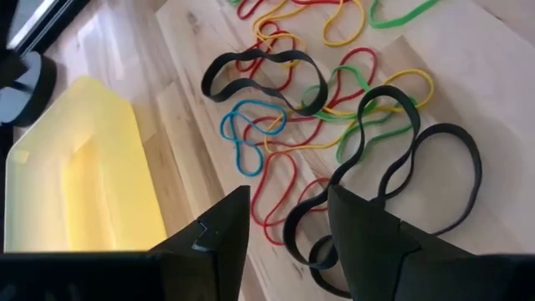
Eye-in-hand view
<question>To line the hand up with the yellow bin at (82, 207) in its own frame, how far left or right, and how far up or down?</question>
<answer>0.260m left; 0.135m down</answer>
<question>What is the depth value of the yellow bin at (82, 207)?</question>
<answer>About 0.356m</answer>
